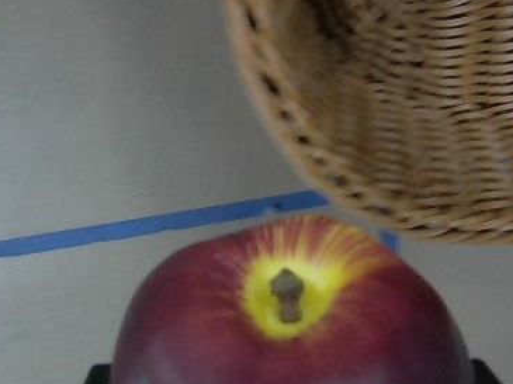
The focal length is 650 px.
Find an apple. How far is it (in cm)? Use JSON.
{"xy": [287, 356], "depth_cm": 12.8}
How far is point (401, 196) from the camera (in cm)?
26.6
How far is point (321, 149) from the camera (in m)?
0.248
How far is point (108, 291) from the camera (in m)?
0.343
